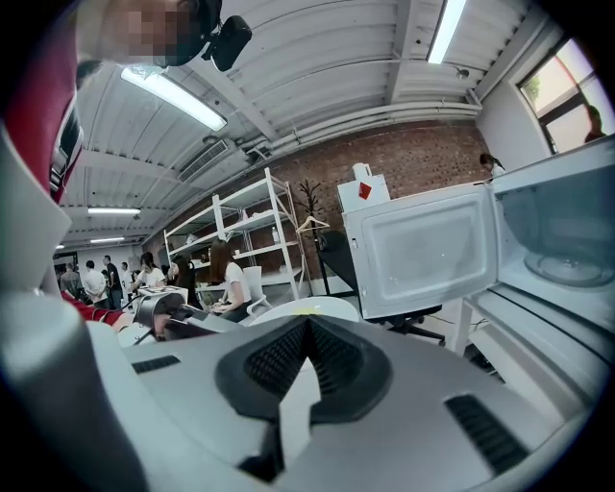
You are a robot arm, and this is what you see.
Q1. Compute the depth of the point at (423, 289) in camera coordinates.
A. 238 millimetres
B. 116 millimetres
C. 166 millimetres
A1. A

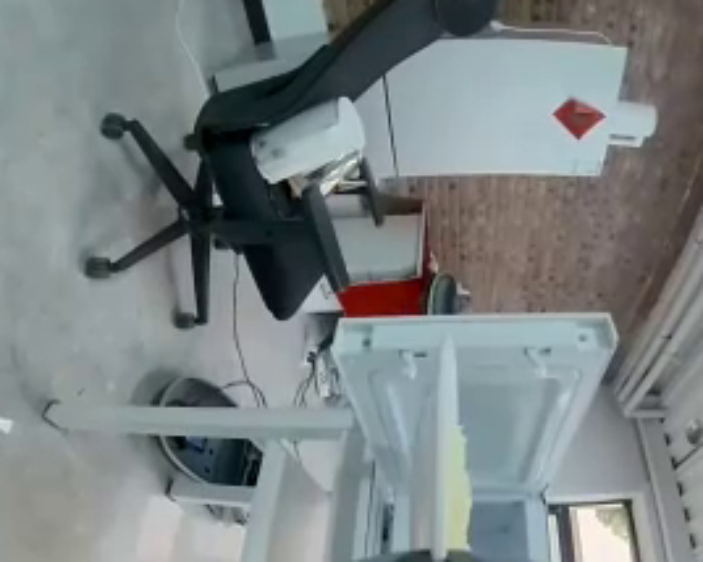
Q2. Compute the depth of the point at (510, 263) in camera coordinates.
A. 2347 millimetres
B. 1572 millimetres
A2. A

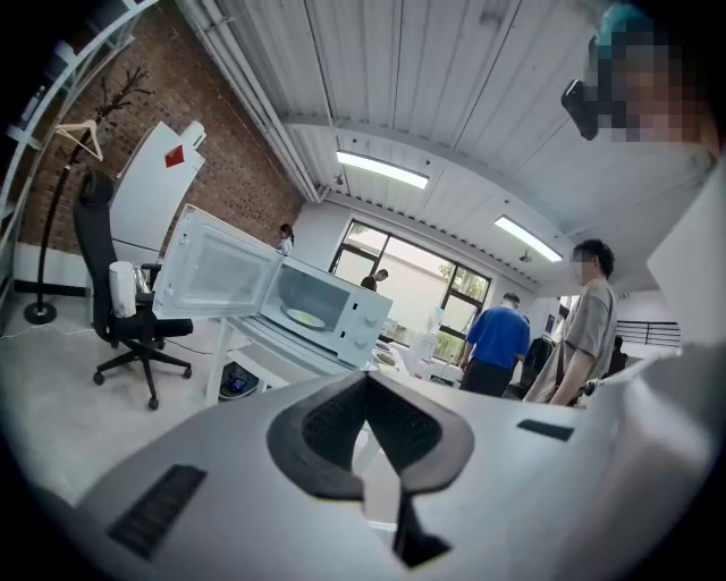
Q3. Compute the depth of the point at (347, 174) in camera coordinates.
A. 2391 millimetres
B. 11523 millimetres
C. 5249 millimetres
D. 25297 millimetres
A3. A

